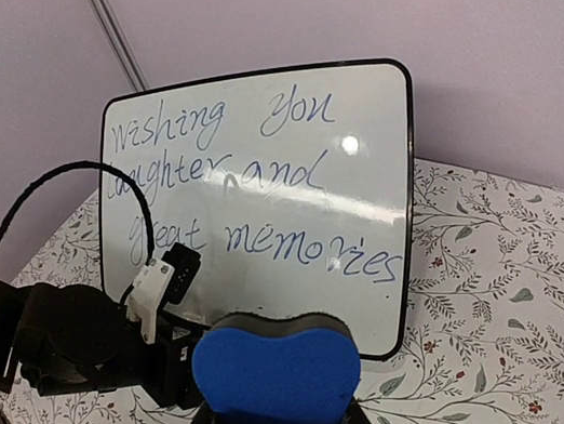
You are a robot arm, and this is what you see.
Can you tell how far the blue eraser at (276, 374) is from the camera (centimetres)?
7.8 centimetres
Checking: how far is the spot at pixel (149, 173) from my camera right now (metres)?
0.447 metres
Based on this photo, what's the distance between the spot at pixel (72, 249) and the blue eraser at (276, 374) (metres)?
0.694 metres
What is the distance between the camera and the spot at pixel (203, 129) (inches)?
16.2 inches
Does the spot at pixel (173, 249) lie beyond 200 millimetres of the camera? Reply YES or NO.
YES
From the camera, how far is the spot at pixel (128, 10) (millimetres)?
679 millimetres
